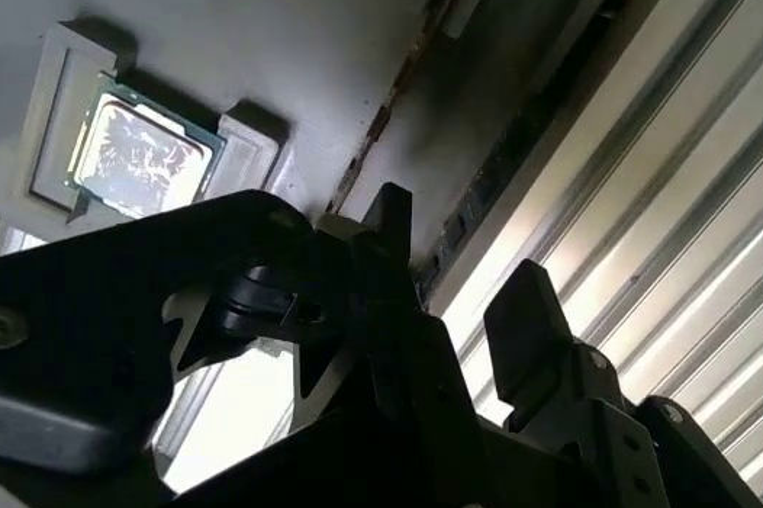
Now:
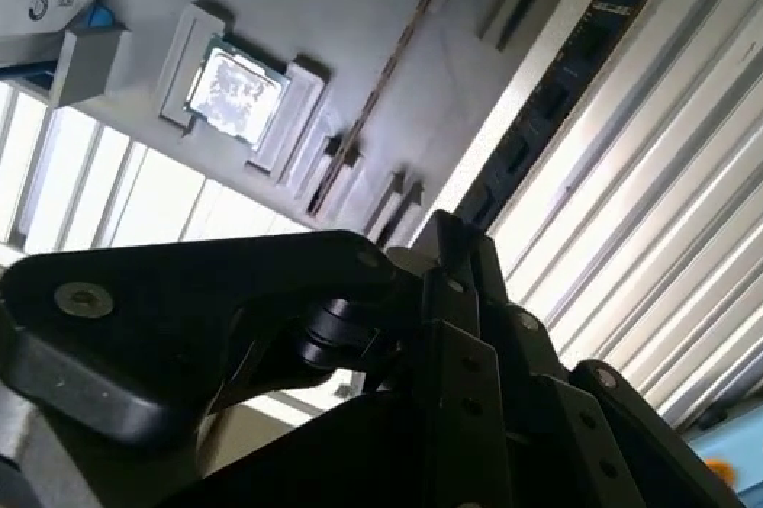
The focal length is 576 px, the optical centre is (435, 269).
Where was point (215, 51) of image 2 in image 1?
[104, 98]
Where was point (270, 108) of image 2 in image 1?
[196, 183]
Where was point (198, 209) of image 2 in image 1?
hidden
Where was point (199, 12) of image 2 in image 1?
[73, 38]
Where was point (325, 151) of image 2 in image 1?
hidden
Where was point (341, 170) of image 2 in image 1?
hidden
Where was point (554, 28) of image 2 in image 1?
[634, 58]
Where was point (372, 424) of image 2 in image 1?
on the gripper
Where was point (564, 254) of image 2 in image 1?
[629, 371]
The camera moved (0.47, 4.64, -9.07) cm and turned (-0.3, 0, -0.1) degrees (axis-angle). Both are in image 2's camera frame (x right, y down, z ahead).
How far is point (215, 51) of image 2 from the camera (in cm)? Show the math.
In image 1: (104, 98)
Lens distortion: small
Corrected for the turn = (104, 98) rotated by (0.3, 0, 0.1) degrees = (104, 94)
Shift in x = 104 - 215 = -111 px
Pixels from centre = 104 - 435 = -331 px
Depth = (focal length * move right - pixels from centre * move ahead) / shift = (576 * 0.47 - (-331) * (-9.07)) / (-111) = (270.72 - 3002.17) / (-111) = -2731.45 / (-111) = 24.6 cm
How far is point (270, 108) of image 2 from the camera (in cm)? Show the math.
In image 1: (196, 183)
Lens distortion: small
Corrected for the turn = (196, 183) rotated by (0.3, 0, 0.1) degrees = (196, 179)
Shift in x = 196 - 270 = -74 px
Pixels from centre = 196 - 435 = -239 px
Depth = (focal length * move right - pixels from centre * move ahead) / shift = (576 * 0.47 - (-239) * (-9.07)) / (-74) = (270.72 - 2167.73) / (-74) = -1897.01 / (-74) = 25.6 cm
